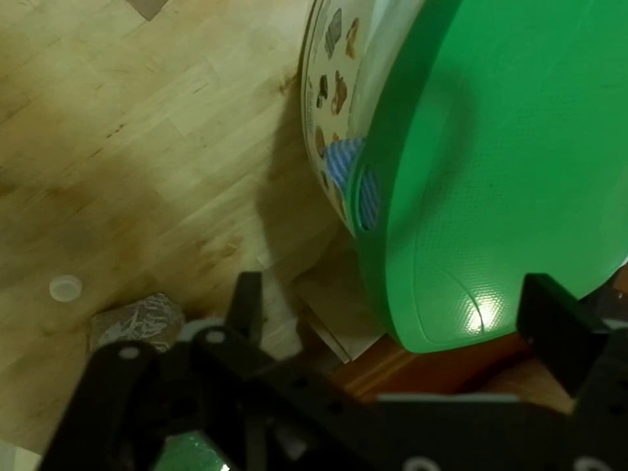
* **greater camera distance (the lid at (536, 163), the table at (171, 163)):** the table
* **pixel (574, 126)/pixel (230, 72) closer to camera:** pixel (574, 126)
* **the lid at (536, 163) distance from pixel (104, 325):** 41 cm
